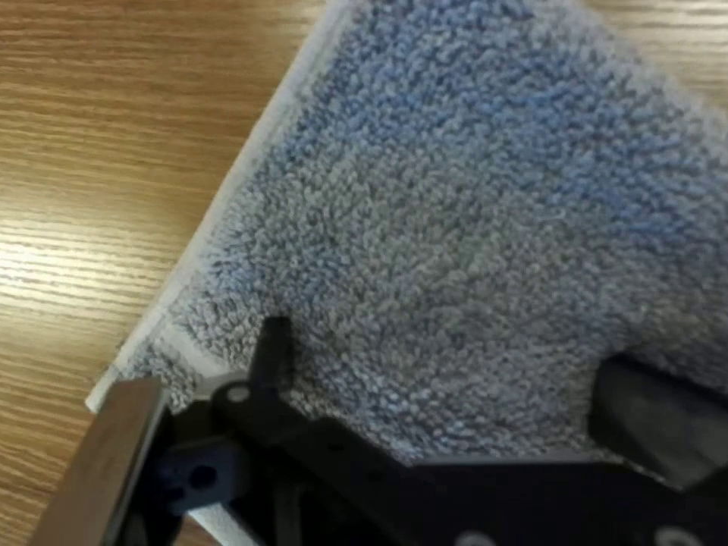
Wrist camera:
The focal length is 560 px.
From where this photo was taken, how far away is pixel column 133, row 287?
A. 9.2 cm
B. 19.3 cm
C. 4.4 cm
B
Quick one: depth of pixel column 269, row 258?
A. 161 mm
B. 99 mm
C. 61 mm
A
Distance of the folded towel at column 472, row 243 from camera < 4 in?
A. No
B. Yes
A
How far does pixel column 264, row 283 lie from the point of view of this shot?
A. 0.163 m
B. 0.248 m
A
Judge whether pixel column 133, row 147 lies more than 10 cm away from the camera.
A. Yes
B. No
A
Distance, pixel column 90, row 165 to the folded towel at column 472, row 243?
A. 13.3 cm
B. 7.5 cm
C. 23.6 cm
A
